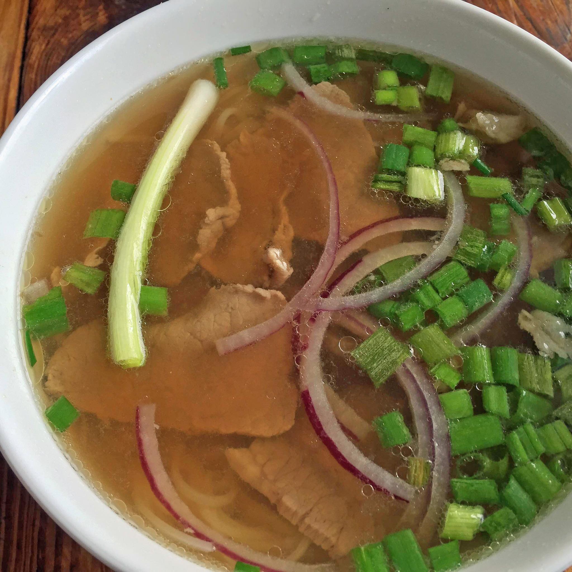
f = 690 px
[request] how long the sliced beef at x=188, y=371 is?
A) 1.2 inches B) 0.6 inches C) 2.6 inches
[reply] C) 2.6 inches
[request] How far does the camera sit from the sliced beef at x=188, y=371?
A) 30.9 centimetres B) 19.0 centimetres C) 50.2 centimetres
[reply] B) 19.0 centimetres
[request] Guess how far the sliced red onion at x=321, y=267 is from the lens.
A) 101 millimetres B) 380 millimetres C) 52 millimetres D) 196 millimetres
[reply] D) 196 millimetres
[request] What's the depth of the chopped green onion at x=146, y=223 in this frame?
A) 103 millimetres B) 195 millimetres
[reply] B) 195 millimetres
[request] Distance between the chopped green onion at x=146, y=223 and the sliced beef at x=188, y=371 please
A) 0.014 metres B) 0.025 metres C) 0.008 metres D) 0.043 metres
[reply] D) 0.043 metres
